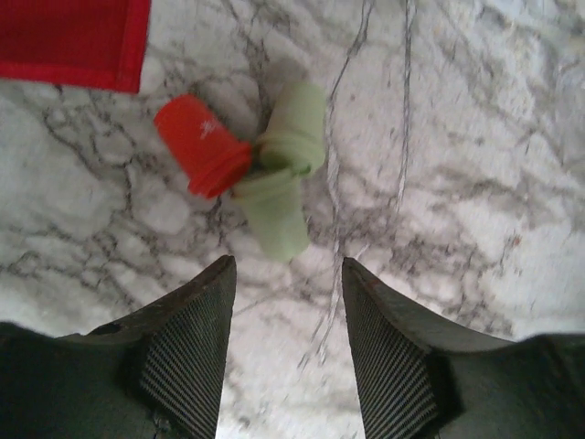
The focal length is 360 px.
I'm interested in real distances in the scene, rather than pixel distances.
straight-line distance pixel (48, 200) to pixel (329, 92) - 15.9 centimetres
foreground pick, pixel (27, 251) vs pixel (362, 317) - pixel (362, 317)
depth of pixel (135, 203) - 17.8 centimetres
